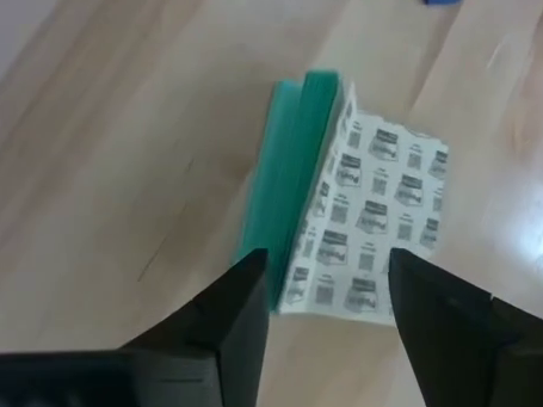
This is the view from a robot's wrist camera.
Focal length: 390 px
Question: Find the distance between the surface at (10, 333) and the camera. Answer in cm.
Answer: Approx. 11.2cm

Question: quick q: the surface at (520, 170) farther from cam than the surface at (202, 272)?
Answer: Yes

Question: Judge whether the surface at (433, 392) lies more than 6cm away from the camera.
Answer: Yes

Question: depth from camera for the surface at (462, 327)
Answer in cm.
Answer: Approx. 6.7cm

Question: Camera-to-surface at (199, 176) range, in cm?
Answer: Approx. 13.0cm

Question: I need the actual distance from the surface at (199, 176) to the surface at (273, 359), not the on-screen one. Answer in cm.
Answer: Approx. 6.8cm

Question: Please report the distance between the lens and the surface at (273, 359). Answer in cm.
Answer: Approx. 13.5cm

